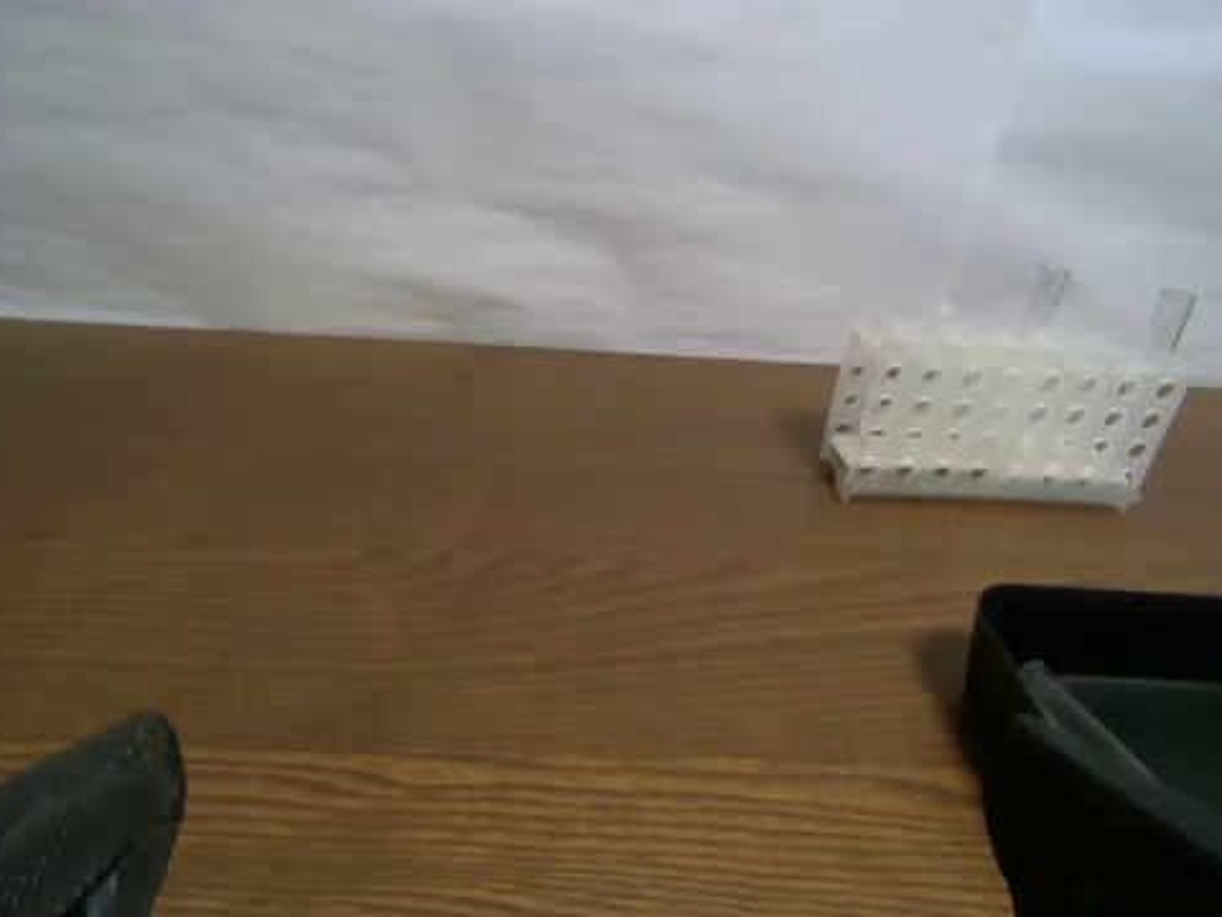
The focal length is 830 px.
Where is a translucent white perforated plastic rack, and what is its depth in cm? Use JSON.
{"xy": [983, 411], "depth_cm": 45.5}
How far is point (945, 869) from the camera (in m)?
0.28
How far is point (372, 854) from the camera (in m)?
0.27
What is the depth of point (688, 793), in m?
0.30
